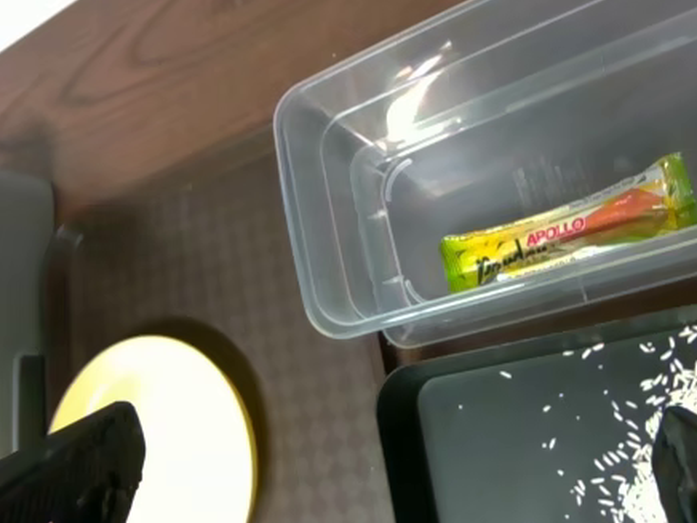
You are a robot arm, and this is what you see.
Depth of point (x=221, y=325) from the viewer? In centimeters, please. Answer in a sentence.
In this image, the depth of point (x=221, y=325) is roughly 39.3 cm.
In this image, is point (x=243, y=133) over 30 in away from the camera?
no
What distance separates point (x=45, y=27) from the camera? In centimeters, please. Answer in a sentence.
In this image, the depth of point (x=45, y=27) is roughly 56.5 cm.
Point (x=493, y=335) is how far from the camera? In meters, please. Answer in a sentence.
The range from the camera to point (x=493, y=335) is 0.300 m.
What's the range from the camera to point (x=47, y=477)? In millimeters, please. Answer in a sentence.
The distance between the lens and point (x=47, y=477) is 71 mm.
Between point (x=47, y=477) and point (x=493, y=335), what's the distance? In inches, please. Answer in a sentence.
The straight-line distance between point (x=47, y=477) and point (x=493, y=335) is 10.3 in.
